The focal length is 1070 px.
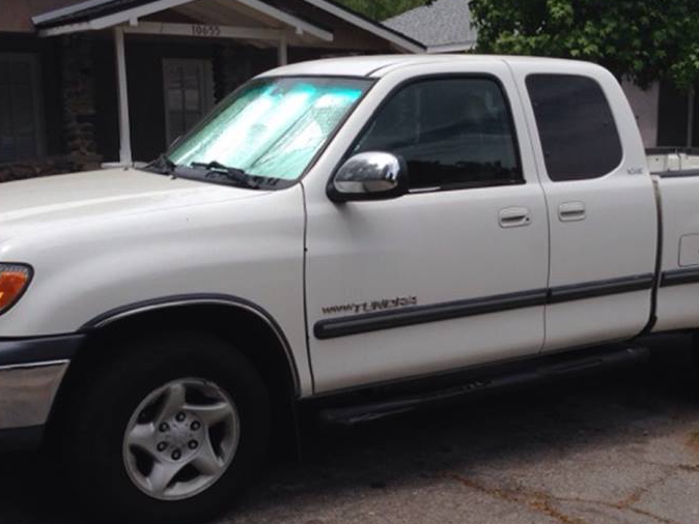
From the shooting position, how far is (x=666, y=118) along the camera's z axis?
2036 cm

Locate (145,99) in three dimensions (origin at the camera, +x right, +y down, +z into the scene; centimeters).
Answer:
(-323, -258, 1724)

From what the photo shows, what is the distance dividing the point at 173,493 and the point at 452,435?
184 cm

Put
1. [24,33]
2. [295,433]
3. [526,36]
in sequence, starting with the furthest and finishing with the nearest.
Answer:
[24,33] → [526,36] → [295,433]

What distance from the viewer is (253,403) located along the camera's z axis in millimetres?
4437

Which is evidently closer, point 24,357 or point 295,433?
point 24,357

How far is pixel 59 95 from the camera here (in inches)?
635

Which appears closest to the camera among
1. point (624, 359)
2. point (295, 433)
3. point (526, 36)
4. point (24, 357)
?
point (24, 357)

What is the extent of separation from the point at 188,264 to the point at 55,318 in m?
0.54

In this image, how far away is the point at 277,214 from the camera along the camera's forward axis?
446 centimetres

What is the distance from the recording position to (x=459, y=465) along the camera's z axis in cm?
519

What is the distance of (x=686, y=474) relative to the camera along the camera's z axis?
5.14m

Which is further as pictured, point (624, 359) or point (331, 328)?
point (624, 359)

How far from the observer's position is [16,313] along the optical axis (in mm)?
3937

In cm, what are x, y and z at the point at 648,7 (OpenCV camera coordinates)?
(344, -293, 1219)

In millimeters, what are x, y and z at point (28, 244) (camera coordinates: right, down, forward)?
(-1172, -62, 3990)

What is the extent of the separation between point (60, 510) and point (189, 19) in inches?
464

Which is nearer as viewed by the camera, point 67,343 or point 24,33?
point 67,343

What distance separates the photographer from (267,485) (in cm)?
491

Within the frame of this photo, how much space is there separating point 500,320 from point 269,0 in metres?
11.8

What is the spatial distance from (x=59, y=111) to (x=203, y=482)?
13.0m

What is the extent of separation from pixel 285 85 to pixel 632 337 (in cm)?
226

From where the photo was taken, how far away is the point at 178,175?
5121 mm
